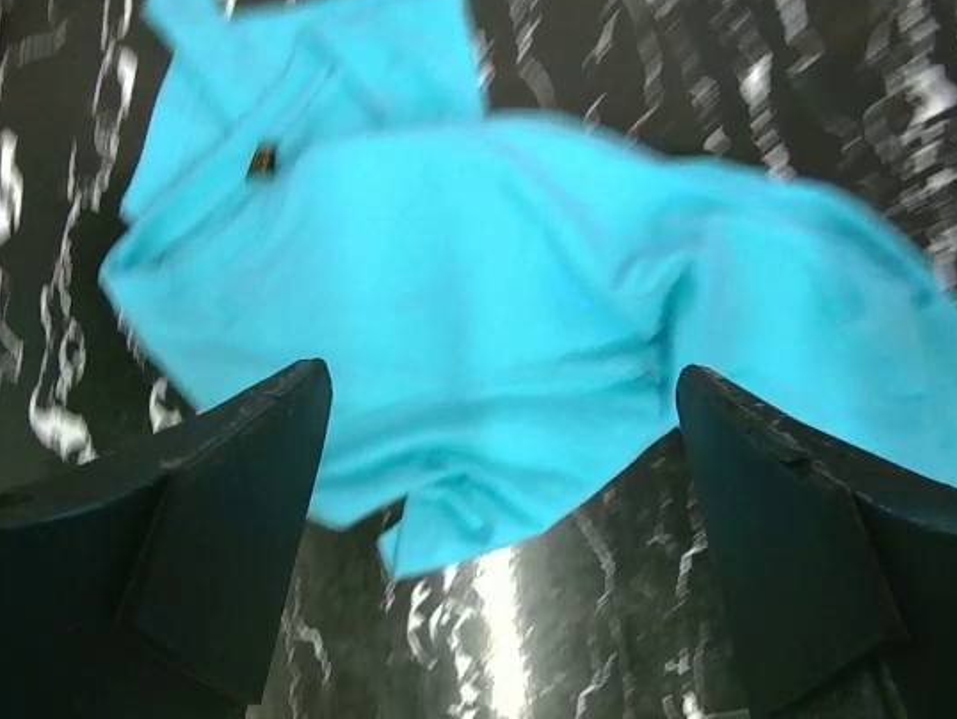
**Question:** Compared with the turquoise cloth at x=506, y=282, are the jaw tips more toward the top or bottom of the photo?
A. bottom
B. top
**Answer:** A

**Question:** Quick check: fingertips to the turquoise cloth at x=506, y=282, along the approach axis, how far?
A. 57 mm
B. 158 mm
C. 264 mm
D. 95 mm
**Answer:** B

